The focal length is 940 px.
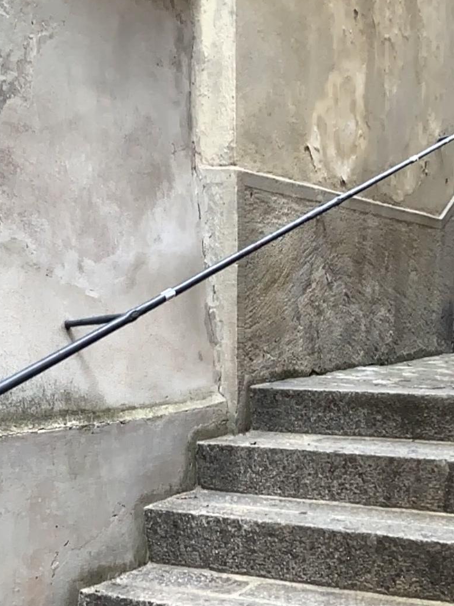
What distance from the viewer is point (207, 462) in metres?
2.99

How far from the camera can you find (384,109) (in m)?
4.57

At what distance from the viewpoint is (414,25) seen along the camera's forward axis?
5007 mm

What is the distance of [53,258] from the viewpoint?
2616 millimetres

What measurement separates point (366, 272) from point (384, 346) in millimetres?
393

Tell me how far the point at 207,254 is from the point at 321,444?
81 centimetres

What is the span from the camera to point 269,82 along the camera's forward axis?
3545 millimetres

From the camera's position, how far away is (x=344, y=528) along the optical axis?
2.49 metres

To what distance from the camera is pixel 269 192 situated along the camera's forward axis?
356 centimetres

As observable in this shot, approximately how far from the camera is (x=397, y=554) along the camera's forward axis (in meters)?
2.42

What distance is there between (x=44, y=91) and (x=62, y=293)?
22.8 inches

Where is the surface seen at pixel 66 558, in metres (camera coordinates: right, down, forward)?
(-0.42, 0.68, 2.46)

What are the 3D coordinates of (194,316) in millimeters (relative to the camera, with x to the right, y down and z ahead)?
(-109, 45, 3152)

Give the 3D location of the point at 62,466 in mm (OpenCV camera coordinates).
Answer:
(-435, 431, 2463)

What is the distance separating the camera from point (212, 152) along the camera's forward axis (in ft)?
10.8
